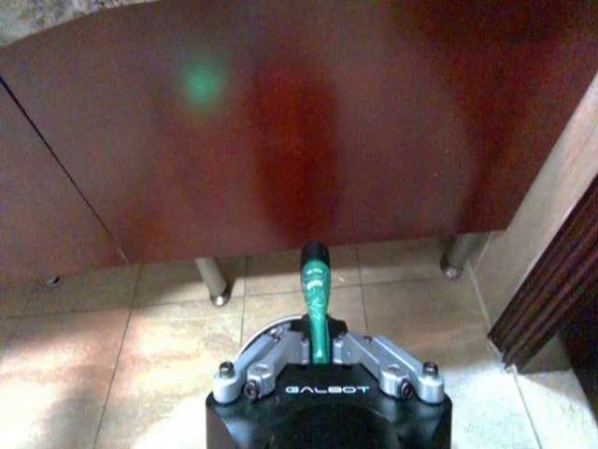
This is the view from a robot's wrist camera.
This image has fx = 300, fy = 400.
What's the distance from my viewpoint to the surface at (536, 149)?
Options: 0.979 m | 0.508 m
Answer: 0.508 m
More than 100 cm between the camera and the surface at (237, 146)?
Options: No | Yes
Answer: No
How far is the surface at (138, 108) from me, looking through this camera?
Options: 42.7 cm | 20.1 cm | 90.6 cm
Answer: 42.7 cm
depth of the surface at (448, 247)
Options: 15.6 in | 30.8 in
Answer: 30.8 in
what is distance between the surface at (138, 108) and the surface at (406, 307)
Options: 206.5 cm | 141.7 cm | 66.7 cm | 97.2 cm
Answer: 66.7 cm
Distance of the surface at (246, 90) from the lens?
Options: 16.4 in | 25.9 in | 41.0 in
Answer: 16.4 in
